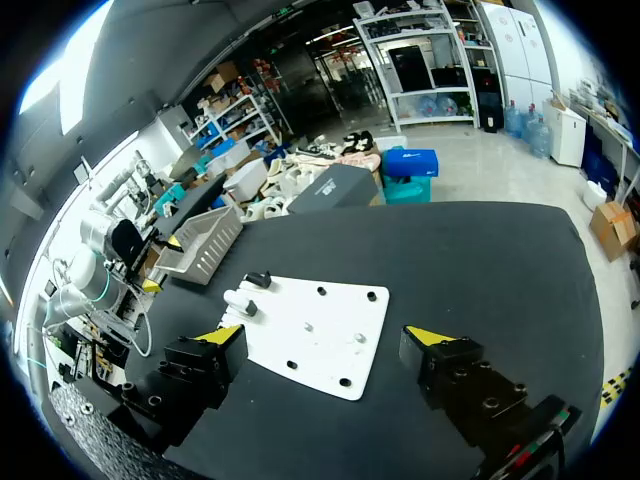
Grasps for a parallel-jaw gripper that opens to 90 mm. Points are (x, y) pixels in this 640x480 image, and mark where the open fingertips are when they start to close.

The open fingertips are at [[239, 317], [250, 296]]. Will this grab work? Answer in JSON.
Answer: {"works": true}

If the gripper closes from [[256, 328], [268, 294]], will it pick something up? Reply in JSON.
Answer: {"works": false, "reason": "slips"}

